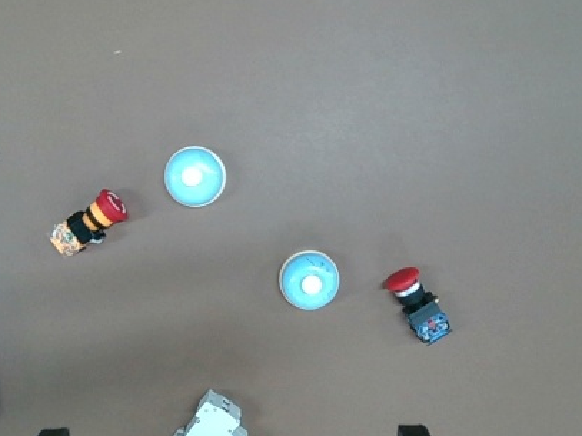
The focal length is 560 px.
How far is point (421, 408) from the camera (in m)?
0.615
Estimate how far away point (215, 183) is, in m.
0.565
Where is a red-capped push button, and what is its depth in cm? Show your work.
Position in the image: (402, 282)
Opposite edges: (388, 289), (419, 274)
Span in pixels = sqrt((419 - 388)^2 + (289 - 274)^2) = 34 px
Physical span ≈ 3.5 cm
Depth = focal length * physical span / span in pixels = 560 * 3.5 / 34 = 57.6 cm
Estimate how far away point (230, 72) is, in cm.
57.9
